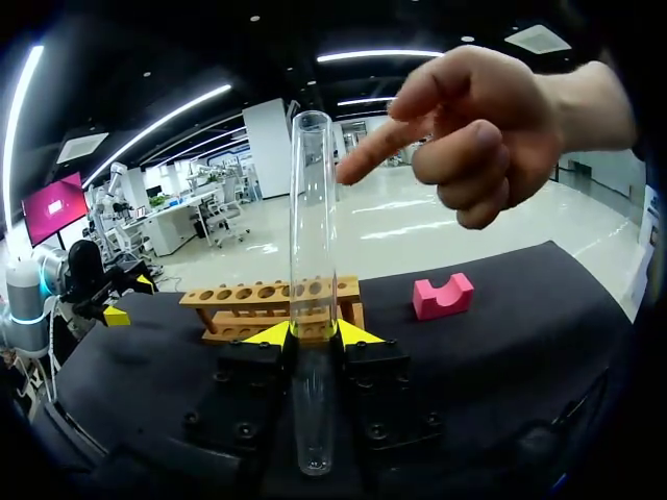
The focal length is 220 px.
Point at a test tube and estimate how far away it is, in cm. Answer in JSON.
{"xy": [314, 307], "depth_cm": 9.3}
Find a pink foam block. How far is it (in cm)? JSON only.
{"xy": [434, 302], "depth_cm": 24.5}
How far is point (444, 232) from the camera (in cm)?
220.4
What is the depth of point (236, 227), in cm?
347.7
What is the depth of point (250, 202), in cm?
529.1
